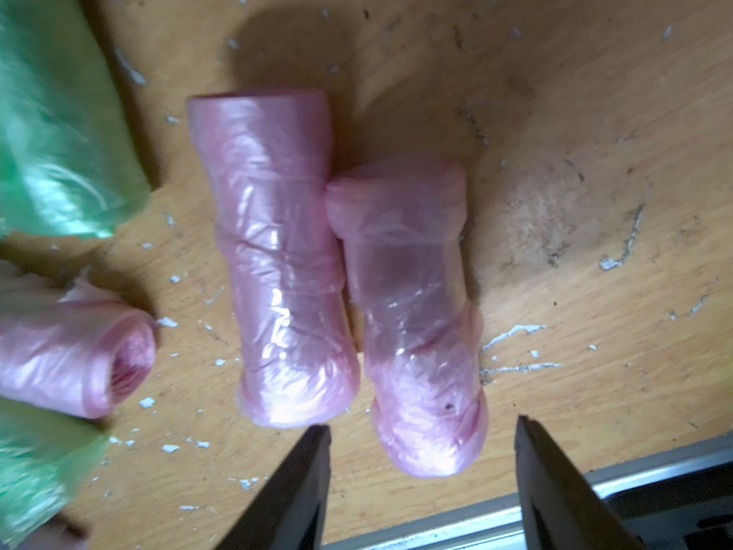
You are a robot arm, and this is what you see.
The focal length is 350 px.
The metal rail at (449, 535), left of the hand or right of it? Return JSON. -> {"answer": "right"}
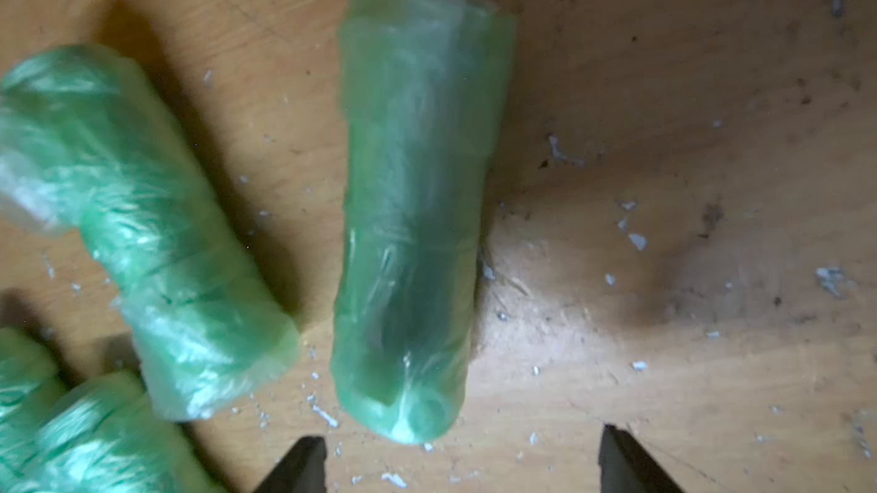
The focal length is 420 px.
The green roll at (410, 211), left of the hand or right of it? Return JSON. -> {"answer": "left"}
